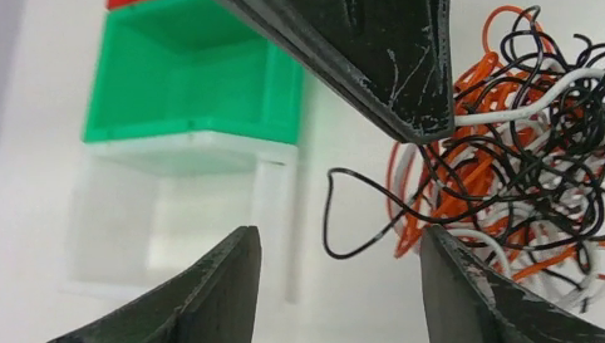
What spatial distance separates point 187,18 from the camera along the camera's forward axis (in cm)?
46.4

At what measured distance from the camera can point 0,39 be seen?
73.1cm

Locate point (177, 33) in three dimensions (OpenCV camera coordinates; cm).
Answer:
(-11.0, -12.3, 49.2)

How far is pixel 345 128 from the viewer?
415 mm

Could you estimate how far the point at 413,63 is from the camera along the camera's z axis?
12.7cm

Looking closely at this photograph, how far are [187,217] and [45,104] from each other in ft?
0.932

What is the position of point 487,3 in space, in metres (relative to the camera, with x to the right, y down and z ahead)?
(0.131, -0.119, 0.373)

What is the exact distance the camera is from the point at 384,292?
1.208 feet

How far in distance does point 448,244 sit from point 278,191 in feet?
0.909

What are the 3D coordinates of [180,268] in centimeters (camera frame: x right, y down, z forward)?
(-10.4, 8.3, 47.5)

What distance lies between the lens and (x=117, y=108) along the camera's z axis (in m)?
0.479

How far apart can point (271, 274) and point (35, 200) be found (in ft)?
1.169

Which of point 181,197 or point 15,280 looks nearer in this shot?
point 181,197

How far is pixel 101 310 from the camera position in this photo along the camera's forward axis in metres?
0.517

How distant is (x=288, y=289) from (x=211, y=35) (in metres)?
0.234

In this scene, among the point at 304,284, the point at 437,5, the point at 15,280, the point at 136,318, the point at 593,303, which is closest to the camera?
the point at 136,318

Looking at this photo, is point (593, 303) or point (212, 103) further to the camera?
point (212, 103)

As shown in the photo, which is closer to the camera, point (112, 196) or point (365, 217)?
point (365, 217)

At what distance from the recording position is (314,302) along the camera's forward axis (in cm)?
39.6

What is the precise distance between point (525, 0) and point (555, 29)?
0.102ft

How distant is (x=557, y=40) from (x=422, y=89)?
26.1cm

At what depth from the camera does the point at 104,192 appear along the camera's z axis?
0.465 metres

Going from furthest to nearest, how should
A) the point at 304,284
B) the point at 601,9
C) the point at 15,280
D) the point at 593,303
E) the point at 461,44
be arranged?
the point at 15,280 > the point at 304,284 > the point at 461,44 > the point at 601,9 > the point at 593,303
